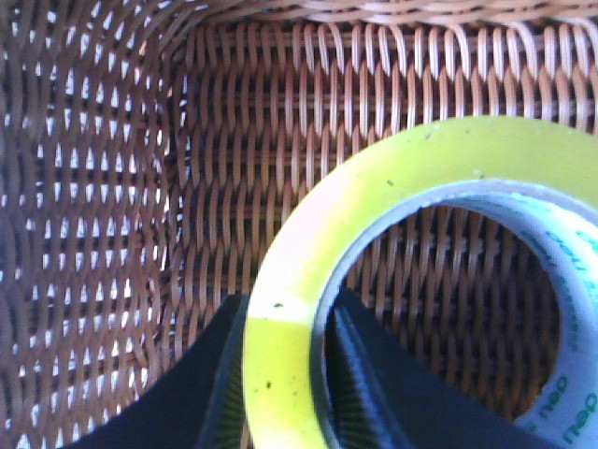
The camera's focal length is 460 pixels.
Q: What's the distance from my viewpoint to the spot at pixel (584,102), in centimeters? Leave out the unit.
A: 14.8
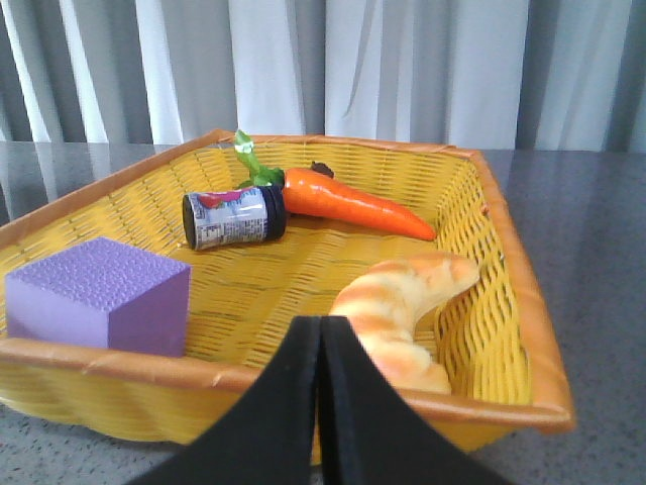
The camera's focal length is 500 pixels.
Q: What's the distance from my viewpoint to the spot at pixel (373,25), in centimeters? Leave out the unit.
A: 66.5
